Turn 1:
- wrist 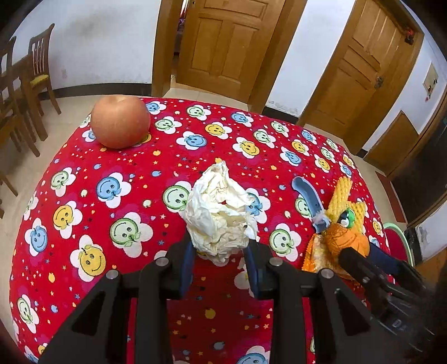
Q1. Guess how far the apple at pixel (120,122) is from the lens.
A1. approx. 15.2 cm

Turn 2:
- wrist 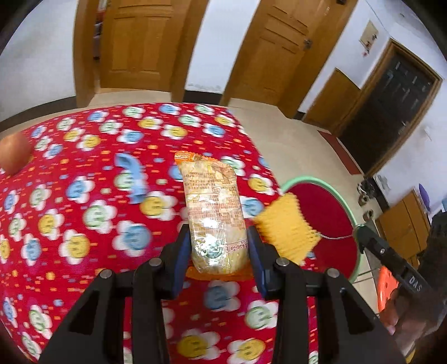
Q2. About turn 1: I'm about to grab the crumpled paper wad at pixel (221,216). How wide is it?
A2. approx. 4.4 cm

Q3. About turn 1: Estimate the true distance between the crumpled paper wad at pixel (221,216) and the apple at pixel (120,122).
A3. approx. 14.8 cm

